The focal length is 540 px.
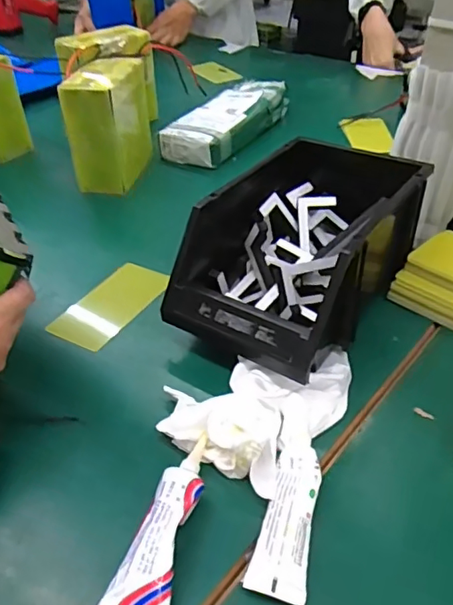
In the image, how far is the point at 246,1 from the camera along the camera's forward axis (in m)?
1.494

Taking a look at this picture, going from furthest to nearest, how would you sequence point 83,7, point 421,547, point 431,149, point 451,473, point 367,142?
point 83,7
point 367,142
point 431,149
point 451,473
point 421,547

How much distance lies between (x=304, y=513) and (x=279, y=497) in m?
0.021

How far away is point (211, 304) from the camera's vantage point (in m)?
0.479

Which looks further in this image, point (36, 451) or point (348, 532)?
point (36, 451)

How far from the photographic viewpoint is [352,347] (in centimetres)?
50.7

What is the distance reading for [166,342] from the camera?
0.537 meters

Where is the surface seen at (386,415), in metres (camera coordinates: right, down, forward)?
(0.134, 0.095, 0.446)

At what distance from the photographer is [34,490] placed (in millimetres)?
394

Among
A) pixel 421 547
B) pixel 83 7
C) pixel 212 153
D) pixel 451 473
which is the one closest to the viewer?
pixel 421 547

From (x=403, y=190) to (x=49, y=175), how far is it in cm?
54.6

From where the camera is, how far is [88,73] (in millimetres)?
714

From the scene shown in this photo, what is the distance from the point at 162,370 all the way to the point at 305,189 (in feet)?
0.862

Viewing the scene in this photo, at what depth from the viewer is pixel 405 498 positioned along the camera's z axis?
15.20 inches

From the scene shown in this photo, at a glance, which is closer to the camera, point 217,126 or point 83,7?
point 217,126

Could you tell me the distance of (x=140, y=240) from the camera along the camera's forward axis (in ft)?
2.471

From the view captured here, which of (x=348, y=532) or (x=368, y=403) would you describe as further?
(x=368, y=403)

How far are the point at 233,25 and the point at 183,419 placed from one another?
1.365 meters

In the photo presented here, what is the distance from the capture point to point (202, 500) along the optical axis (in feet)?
1.269

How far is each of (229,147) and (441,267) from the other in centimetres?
41.9

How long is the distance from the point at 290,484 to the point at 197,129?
0.601m

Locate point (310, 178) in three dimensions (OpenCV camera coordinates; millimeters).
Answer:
(97, -142, 624)

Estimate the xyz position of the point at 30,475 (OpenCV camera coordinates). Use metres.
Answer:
(-0.149, 0.132, 0.399)
